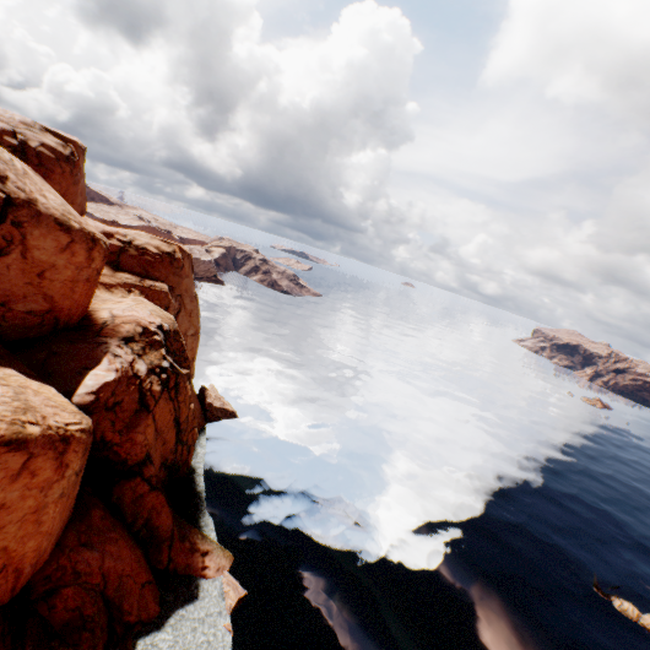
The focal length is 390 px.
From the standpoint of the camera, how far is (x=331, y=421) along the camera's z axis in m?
61.4

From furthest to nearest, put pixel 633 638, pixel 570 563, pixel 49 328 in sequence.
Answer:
1. pixel 570 563
2. pixel 633 638
3. pixel 49 328

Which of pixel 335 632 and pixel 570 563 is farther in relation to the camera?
pixel 570 563

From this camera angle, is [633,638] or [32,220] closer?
[32,220]

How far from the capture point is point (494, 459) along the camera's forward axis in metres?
68.0

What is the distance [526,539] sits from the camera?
4904 cm

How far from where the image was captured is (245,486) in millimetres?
40720

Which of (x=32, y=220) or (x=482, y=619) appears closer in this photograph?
(x=32, y=220)

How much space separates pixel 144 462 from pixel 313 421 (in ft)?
108

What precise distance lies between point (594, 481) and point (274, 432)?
5951 centimetres

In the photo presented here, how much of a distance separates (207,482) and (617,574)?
48700 mm

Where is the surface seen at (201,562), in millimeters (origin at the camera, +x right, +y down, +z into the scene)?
(-9508, 18187, 29361)

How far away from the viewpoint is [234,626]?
88.4 ft

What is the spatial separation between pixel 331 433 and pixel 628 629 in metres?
36.1

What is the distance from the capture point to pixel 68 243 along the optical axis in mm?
26959

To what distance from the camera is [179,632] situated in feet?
79.3

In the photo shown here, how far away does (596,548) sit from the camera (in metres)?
52.3

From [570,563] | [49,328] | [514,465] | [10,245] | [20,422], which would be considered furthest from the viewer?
[514,465]

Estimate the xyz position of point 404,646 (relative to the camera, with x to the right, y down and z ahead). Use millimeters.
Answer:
(5847, 24348, 30089)

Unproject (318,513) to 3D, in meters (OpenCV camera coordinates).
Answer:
(-0.85, 19.57, 40.67)

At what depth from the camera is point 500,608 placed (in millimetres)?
37082

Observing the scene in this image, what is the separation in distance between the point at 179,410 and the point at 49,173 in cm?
2226

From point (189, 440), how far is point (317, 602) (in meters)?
17.8
